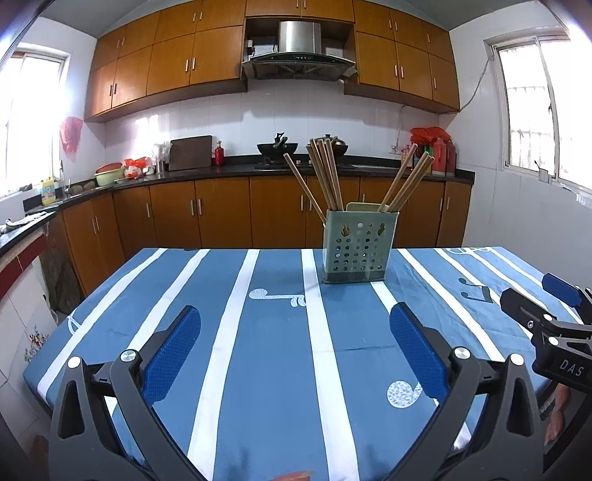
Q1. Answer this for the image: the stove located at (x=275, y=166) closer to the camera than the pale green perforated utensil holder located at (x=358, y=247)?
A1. No

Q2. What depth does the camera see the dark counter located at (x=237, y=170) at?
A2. 1.5m

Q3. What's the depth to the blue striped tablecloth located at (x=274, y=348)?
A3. 0.3m

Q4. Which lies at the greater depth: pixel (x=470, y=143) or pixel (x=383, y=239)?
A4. Pixel (x=470, y=143)

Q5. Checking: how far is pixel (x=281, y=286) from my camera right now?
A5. 0.4m

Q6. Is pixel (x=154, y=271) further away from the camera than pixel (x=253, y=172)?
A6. No

